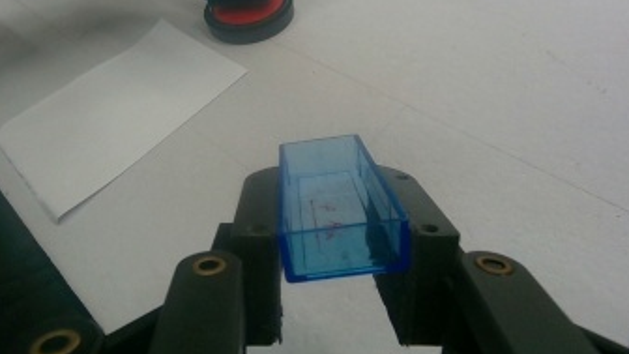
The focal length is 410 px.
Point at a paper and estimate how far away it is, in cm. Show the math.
Location: (81, 135)
Edge pixels: (24, 177), (202, 46)
Span in pixels = √((202 - 24)² + (177 - 46)²) = 221 px
Physical span ≈ 14.9 cm
Distance = focal length × physical span / span in pixels = 410 × 14.9 / 221 = 27.6 cm
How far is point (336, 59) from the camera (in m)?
0.274
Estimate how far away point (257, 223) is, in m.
0.081
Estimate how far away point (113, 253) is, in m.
0.212
